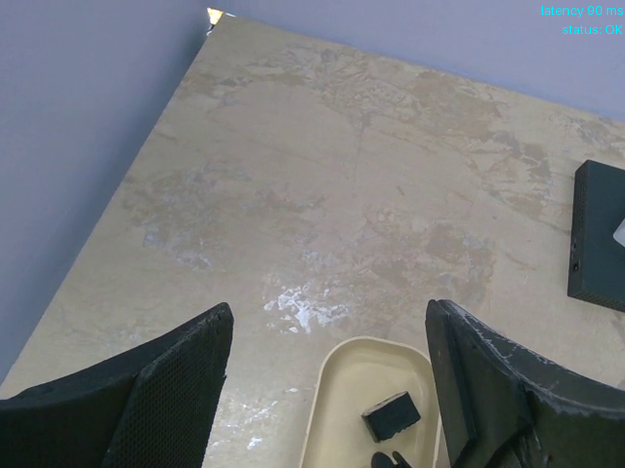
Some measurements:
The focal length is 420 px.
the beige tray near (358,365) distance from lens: 37.9 centimeters
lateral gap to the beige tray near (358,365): right: 0.8 centimeters
